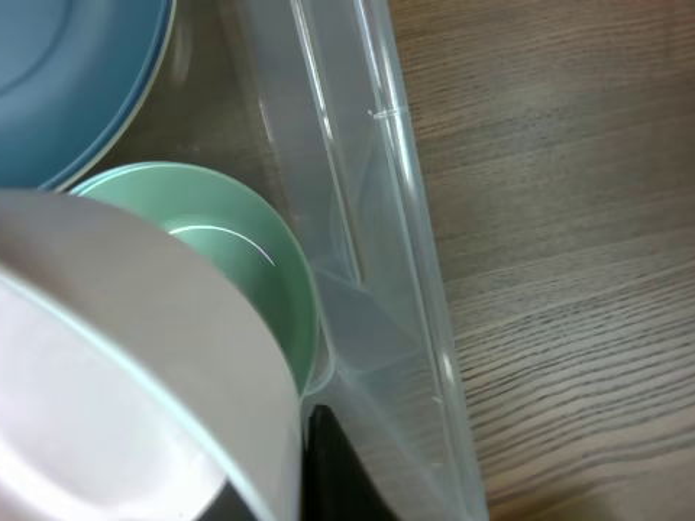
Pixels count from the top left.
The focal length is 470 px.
The distance from the camera to pixel <356, 175> is 10 in.
In the real scene, pixel <645, 58> and pixel <523, 185> are separated by 4 in, point to point.
Judging by eye, pixel <645, 58> is 11 in from the camera.
The depth of pixel <397, 277> is 11 in.
Seen from the camera, pixel <424, 319> lies at a depth of 11 in.
The distance from the camera to pixel <429, 203> is 11 in.
